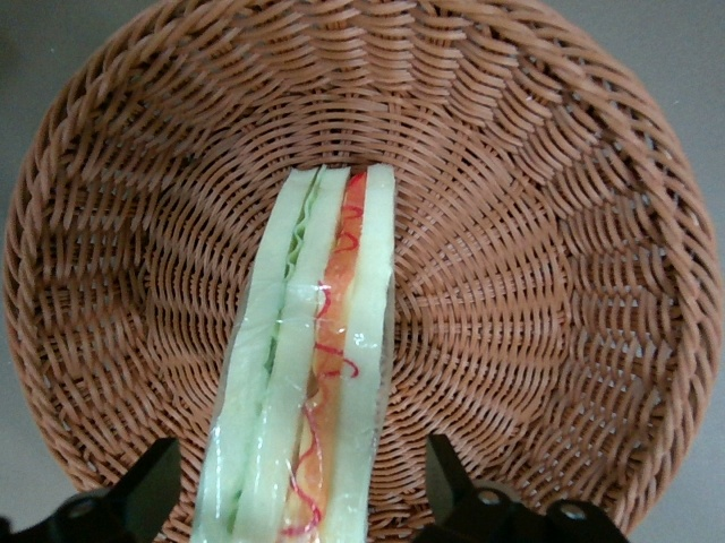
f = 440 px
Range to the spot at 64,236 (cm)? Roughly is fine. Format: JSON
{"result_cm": 19}
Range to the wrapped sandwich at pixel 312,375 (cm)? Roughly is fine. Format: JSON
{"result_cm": 13}
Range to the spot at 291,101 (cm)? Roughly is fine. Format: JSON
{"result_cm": 20}
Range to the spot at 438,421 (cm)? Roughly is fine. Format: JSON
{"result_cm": 23}
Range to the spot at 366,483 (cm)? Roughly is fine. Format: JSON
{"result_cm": 13}
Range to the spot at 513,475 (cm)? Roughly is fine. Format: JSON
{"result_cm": 22}
